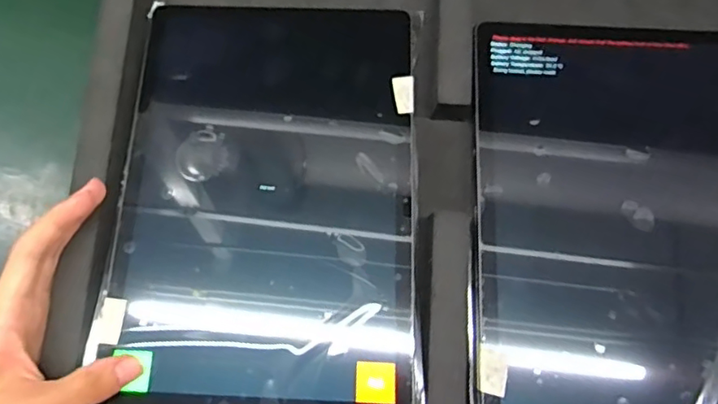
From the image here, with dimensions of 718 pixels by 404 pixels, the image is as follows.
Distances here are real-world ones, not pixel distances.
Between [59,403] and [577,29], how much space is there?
360mm

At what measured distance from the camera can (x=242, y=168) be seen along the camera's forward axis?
134.1cm

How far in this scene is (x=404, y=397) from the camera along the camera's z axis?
0.947ft

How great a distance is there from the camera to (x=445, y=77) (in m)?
0.332

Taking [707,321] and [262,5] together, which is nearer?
[707,321]

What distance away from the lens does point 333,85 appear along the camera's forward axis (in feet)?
1.117

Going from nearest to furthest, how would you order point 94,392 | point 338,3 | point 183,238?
point 94,392, point 338,3, point 183,238

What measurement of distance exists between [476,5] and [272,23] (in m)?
0.131

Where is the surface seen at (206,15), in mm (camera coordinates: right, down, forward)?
(-98, -120, 353)

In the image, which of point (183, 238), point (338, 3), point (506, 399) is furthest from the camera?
point (183, 238)

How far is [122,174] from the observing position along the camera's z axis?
31.9cm

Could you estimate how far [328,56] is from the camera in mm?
347

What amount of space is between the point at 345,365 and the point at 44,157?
235mm

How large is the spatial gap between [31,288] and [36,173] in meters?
0.104

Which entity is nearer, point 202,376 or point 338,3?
point 202,376

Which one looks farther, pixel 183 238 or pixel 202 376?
pixel 183 238

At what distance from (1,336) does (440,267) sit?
8.88 inches

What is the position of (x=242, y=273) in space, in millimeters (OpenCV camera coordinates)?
(-260, 158, 1229)

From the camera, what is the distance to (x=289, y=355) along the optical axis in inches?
11.48

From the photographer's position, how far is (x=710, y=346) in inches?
11.99

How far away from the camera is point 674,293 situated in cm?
32.1

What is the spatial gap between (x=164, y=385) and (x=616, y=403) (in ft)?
0.758

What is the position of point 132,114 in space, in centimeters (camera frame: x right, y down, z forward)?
(-13.7, -5.3, 33.0)
